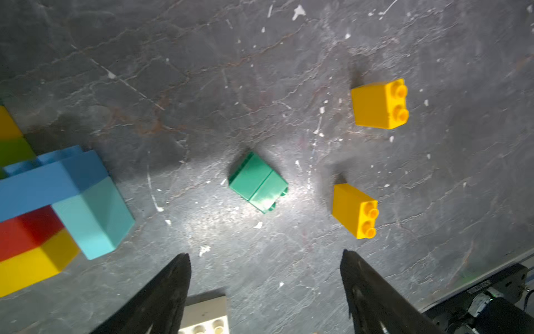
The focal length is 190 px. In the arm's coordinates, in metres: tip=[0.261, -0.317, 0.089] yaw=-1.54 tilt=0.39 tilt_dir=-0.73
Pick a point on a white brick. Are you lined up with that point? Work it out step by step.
White brick: pixel (207, 316)
Going straight down, the gripper lands at: (244, 204)
Offset right in the picture ≈ -0.036 m
Offset up in the picture ≈ -0.090 m
Picture right, in the arm's axes = (cos(yaw), sin(yaw)) = (cos(-1.54), sin(-1.54)) = (0.031, -1.000)
Picture up, in the arm's axes = (-sin(yaw), cos(yaw)) = (1.000, 0.031)
Move = offset right × picture right + offset up × picture up = -0.036 × (0.031, -1.000) + (-0.090) × (1.000, 0.031) = (-0.091, 0.033) m
Target = tip + move = (0.261, -0.317) + (-0.091, 0.033) = (0.170, -0.284) m
Distance to move = √((-0.091)² + 0.033²) = 0.097 m
Lined up (within 0.02 m)? 0.097 ≥ 0.02, so no
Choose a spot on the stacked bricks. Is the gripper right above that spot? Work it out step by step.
Stacked bricks: pixel (58, 185)
Going straight down, the gripper lands at: (244, 204)
Offset right in the picture ≈ -0.105 m
Offset up in the picture ≈ 0.035 m
Picture right, in the arm's axes = (cos(yaw), sin(yaw)) = (cos(-1.54), sin(-1.54)) = (0.031, -1.000)
Picture up, in the arm's axes = (-sin(yaw), cos(yaw)) = (1.000, 0.031)
Move = offset right × picture right + offset up × picture up = -0.105 × (0.031, -1.000) + 0.035 × (1.000, 0.031) = (0.032, 0.106) m
Target = tip + move = (0.261, -0.317) + (0.032, 0.106) = (0.293, -0.211) m
Distance to move = √(0.032² + 0.106²) = 0.111 m
Lined up (within 0.02 m)? 0.111 ≥ 0.02, so no
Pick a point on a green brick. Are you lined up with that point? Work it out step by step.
Green brick: pixel (258, 182)
Going straight down, the gripper lands at: (244, 204)
Offset right in the picture ≈ 0.010 m
Offset up in the picture ≈ 0.024 m
Picture right, in the arm's axes = (cos(yaw), sin(yaw)) = (cos(-1.54), sin(-1.54)) = (0.031, -1.000)
Picture up, in the arm's axes = (-sin(yaw), cos(yaw)) = (1.000, 0.031)
Move = offset right × picture right + offset up × picture up = 0.010 × (0.031, -1.000) + 0.024 × (1.000, 0.031) = (0.024, -0.009) m
Target = tip + move = (0.261, -0.317) + (0.024, -0.009) = (0.285, -0.326) m
Distance to move = √(0.024² + (-0.009)²) = 0.026 m
Lined up (within 0.02 m)? 0.026 ≥ 0.02, so no
